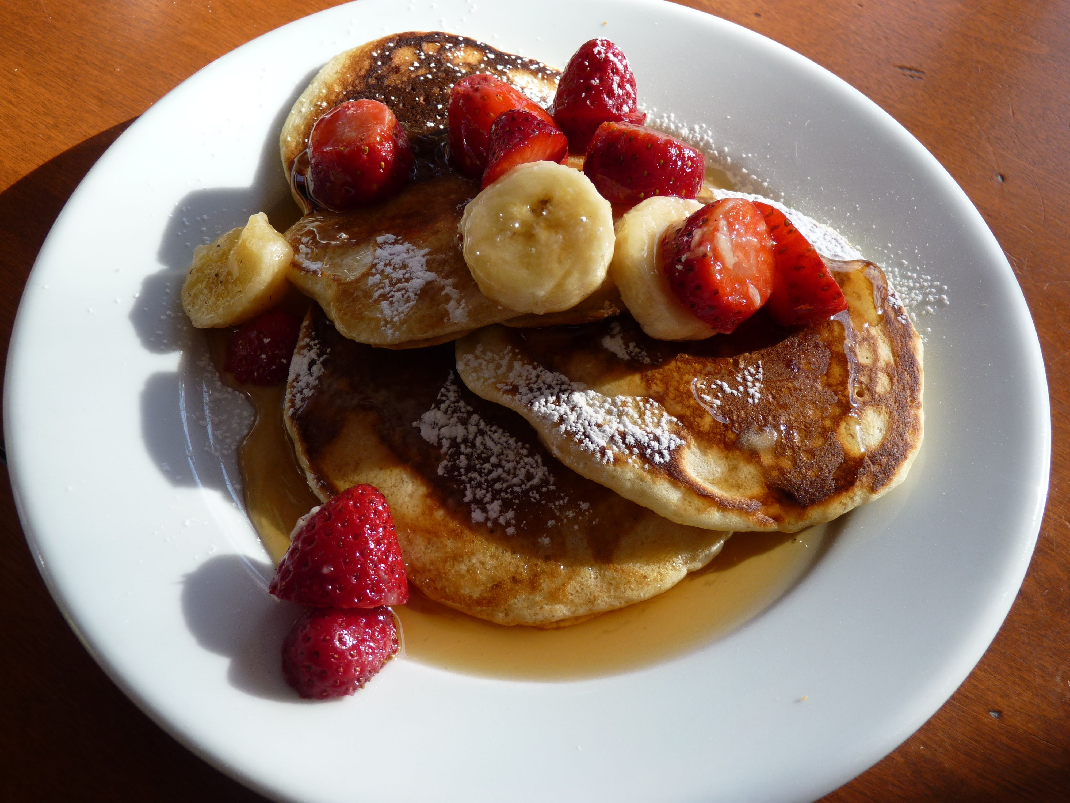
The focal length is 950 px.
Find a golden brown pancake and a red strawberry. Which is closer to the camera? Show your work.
Golden brown pancake: pixel (723, 410), depth: about 21.1 cm
Red strawberry: pixel (344, 556), depth: about 18.7 cm
Compare the depths: 18.7 < 21.1
Closer: red strawberry
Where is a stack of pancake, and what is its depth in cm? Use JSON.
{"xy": [559, 392], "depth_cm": 20.6}
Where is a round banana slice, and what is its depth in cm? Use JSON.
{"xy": [538, 238], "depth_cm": 19.4}
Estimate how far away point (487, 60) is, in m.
0.264
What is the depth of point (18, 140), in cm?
25.5
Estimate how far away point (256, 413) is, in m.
0.225
